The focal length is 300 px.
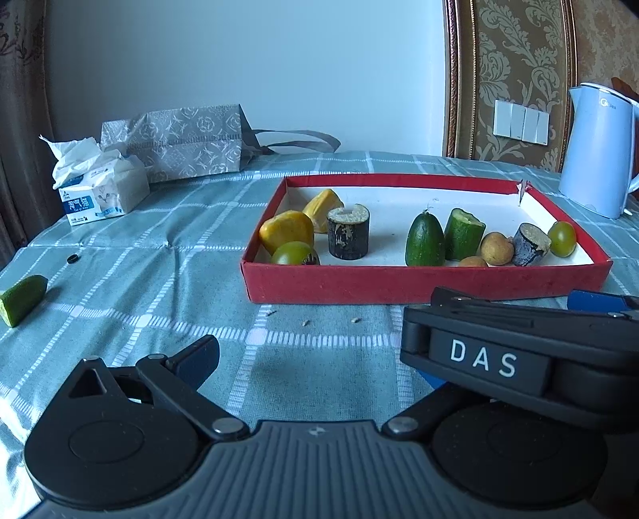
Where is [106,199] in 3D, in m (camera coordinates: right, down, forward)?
(-0.309, -0.097, 0.352)

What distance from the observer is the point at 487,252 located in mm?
223

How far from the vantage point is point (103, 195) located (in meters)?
0.347

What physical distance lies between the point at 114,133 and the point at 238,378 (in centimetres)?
52.0

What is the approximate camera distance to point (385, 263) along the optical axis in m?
0.240

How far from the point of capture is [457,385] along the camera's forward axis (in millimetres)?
77

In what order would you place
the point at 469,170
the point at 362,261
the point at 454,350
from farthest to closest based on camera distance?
the point at 469,170, the point at 362,261, the point at 454,350

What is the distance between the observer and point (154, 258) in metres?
0.261

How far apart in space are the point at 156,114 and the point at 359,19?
0.513m

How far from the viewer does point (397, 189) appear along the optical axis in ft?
1.110

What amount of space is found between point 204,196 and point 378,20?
59.1cm

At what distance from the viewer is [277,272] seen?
0.188m

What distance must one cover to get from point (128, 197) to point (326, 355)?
38.8cm

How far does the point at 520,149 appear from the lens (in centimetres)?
58.7

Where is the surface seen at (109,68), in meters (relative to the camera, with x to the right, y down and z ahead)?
(-0.638, -0.607, 0.597)

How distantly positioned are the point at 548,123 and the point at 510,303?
0.694 meters

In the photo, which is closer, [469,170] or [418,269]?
[418,269]

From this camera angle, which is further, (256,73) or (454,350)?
(256,73)

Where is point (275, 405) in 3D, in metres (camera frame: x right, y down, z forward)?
(-0.021, 0.072, 0.142)

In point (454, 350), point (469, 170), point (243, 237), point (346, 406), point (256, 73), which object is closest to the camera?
point (454, 350)

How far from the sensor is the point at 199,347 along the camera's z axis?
0.375 feet

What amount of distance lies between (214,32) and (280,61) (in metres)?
0.208

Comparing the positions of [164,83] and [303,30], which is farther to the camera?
[164,83]
